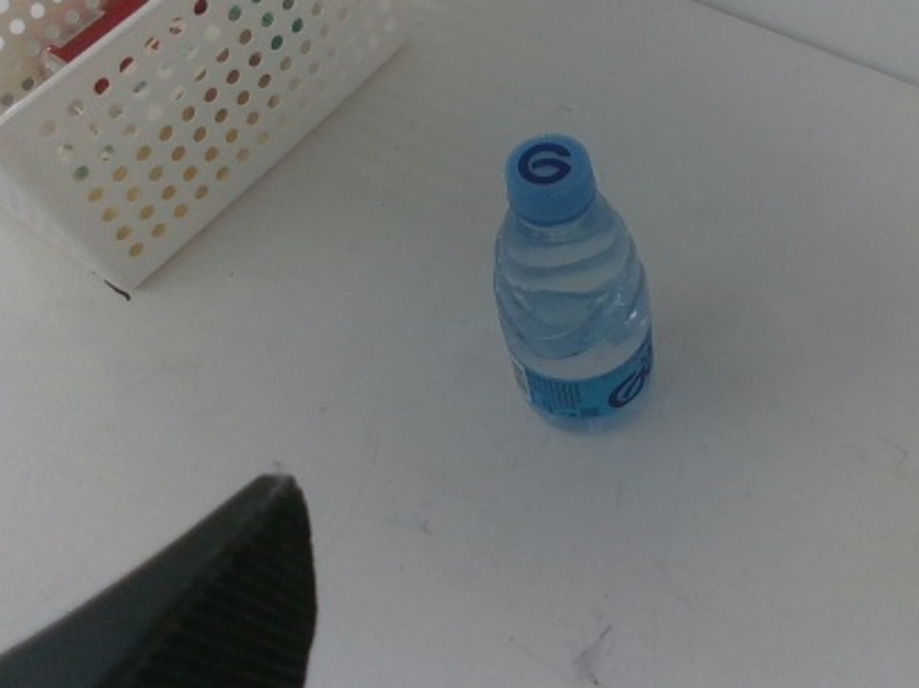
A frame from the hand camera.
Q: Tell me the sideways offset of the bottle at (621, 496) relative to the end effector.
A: Right 1.9cm.
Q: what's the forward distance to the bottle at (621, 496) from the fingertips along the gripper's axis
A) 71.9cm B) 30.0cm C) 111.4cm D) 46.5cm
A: B
